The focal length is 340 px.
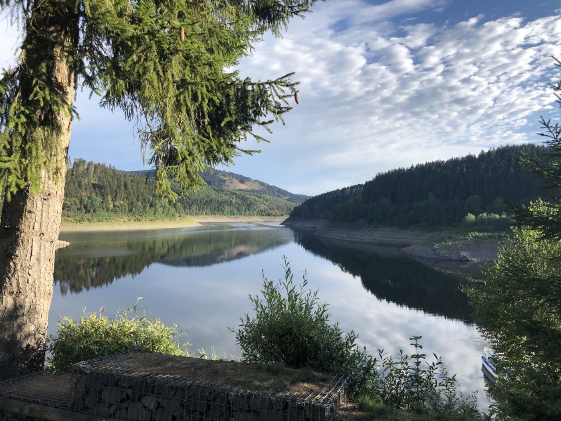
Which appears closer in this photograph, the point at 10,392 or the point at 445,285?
the point at 10,392

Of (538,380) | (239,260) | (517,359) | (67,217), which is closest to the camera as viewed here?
(538,380)

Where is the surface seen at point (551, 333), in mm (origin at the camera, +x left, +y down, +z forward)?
(-2715, 1232, 3393)

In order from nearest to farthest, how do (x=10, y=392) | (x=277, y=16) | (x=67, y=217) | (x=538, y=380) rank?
(x=538, y=380) < (x=10, y=392) < (x=277, y=16) < (x=67, y=217)

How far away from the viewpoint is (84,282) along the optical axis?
70.0 feet

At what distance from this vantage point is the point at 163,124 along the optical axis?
16.6 ft

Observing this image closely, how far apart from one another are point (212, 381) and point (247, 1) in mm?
6104

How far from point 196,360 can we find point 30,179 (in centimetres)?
287

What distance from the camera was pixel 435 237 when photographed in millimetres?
53344

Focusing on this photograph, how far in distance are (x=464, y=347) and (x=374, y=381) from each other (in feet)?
40.8

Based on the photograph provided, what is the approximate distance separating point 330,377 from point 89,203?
81.4m

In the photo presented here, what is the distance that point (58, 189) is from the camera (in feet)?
14.9

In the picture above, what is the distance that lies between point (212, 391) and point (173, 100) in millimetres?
3577

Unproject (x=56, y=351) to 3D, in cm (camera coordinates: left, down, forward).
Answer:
(331, 208, 502)

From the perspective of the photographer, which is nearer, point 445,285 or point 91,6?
point 91,6

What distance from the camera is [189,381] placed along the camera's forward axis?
3.29 metres

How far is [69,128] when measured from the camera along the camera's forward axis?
15.0 feet

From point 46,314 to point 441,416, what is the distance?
501 centimetres

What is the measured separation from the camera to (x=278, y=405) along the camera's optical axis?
118 inches

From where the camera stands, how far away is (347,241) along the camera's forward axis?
71.4 metres

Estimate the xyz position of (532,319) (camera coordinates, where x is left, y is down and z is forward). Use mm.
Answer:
(-2781, 1206, 3746)

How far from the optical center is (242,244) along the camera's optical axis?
179 ft

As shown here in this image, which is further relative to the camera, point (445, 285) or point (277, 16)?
point (445, 285)
